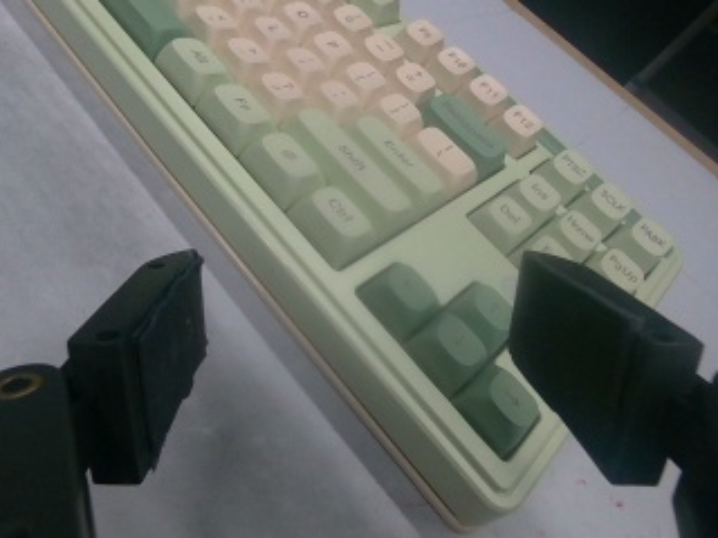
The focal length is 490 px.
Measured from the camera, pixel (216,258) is 5.8 inches away.
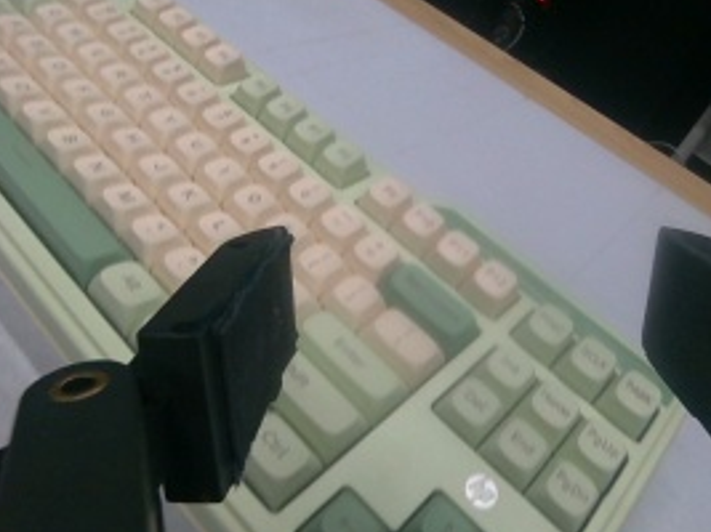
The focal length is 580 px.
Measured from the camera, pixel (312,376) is 7.1 inches away.
